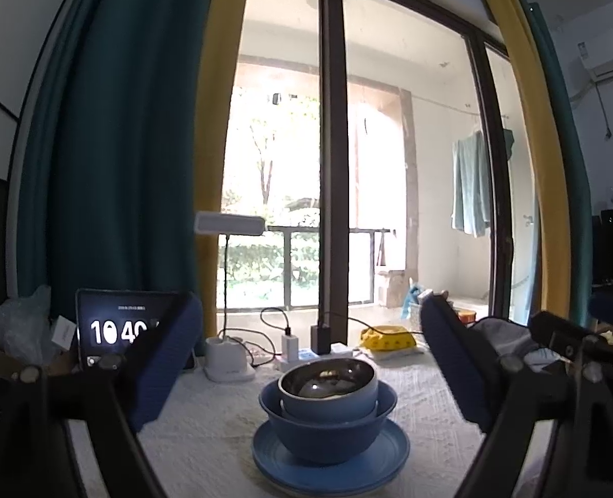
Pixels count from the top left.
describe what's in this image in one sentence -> Bowls stacked on a blue plate sit on a white-covered table between dark gripper arms, with a lamp, a screen showing the time, and a large window with teal and yellow curtains behind.
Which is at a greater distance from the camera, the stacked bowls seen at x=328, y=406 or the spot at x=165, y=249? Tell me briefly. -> The spot at x=165, y=249 is farther.
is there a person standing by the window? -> No, nobody is visible by the window.
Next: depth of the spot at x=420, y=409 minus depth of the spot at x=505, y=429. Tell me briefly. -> Approximately 16.8 inches.
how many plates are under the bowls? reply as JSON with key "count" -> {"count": 1}
